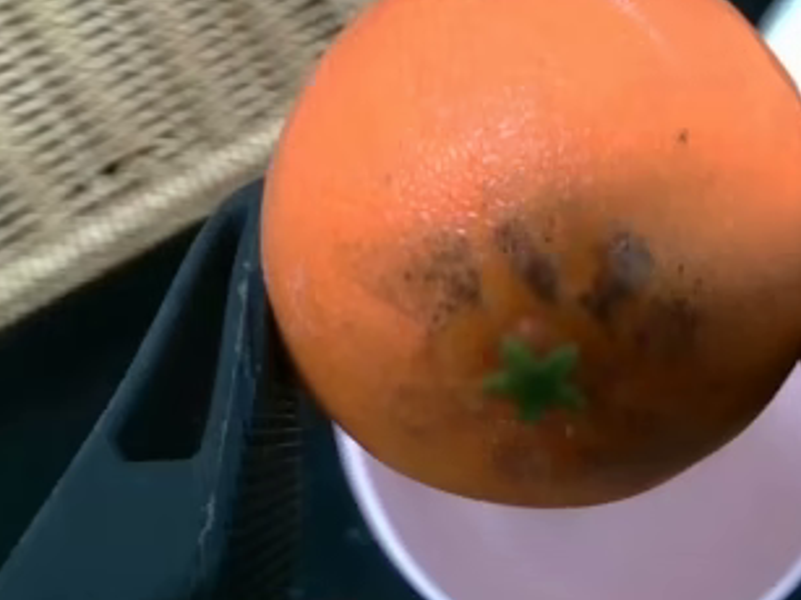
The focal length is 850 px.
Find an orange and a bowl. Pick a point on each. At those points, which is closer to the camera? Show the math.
Orange: pixel (549, 217), depth ≈ 7.9 cm
Bowl: pixel (606, 588), depth ≈ 22.2 cm
Compare the depths: 7.9 < 22.2
Answer: orange
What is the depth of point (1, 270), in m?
0.187
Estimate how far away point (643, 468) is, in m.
0.091
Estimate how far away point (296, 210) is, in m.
0.087
